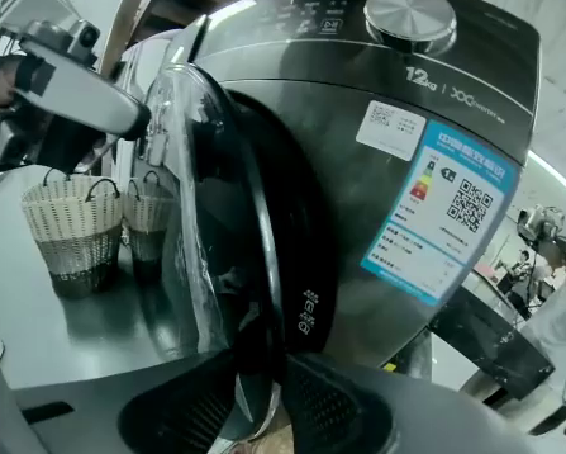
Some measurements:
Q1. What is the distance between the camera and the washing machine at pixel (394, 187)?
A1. 12.1 centimetres

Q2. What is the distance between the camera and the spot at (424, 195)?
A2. 11.2 centimetres

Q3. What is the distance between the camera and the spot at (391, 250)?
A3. 12.5 centimetres

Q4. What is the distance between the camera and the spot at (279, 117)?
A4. 15.6 centimetres

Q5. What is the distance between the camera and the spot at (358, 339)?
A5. 14.1 centimetres

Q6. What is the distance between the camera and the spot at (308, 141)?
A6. 14.9 centimetres

